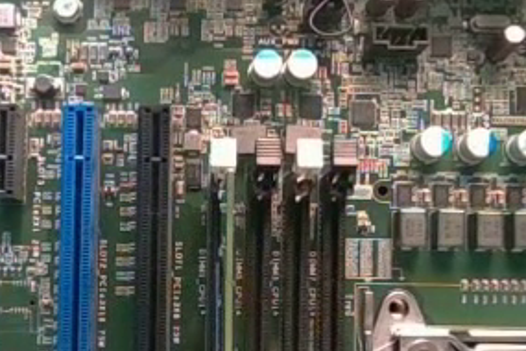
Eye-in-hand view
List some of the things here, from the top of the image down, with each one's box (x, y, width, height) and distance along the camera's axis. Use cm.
silver cylindrical capacitor: [247, 48, 37, 39], 19.5 cm
silver cylindrical capacitor: [284, 48, 35, 39], 19.5 cm
silver cylindrical capacitor: [410, 126, 42, 38], 19.6 cm
silver cylindrical capacitor: [456, 127, 42, 39], 19.5 cm

